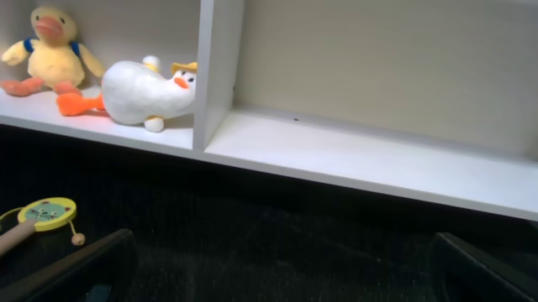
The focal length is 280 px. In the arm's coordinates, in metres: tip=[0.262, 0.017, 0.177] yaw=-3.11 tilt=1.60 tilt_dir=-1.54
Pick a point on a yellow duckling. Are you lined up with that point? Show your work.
Yellow duckling: at (42, 46)
Where the gripper would land if lowered vertically: below the image
Error right in the image ≈ -0.315 m
Error up in the image ≈ 0.318 m
Image right, in the arm's axes = (cos(yaw), sin(yaw)) = (cos(-3.11), sin(-3.11)) = (-1.000, -0.032)
Image up, in the arm's axes = (-sin(yaw), cos(yaw)) = (0.032, -1.000)
Move = error right × image right + error up × image up = -0.315 × (-1.000, -0.032) + 0.318 × (0.032, -1.000) = (0.325, -0.308) m
Goal = tip + move = (0.262, 0.017) + (0.325, -0.308) = (0.587, -0.291) m
Length of the move = √(0.325² + (-0.308)²) = 0.448 m
Lined up (within 0.02 m)? 0.448 ≥ 0.02, so no
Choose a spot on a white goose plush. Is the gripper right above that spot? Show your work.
White goose plush: at (148, 92)
Where the gripper would land if lowered vertically: below the image
Error right in the image ≈ -0.138 m
Error up in the image ≈ 0.232 m
Image right, in the arm's axes = (cos(yaw), sin(yaw)) = (cos(-3.11), sin(-3.11)) = (-1.000, -0.032)
Image up, in the arm's axes = (-sin(yaw), cos(yaw)) = (0.032, -1.000)
Move = error right × image right + error up × image up = -0.138 × (-1.000, -0.032) + 0.232 × (0.032, -1.000) = (0.145, -0.228) m
Goal = tip + move = (0.262, 0.017) + (0.145, -0.228) = (0.407, -0.211) m
Length of the move = √(0.145² + (-0.228)²) = 0.270 m
Lined up (within 0.02 m)? 0.270 ≥ 0.02, so no
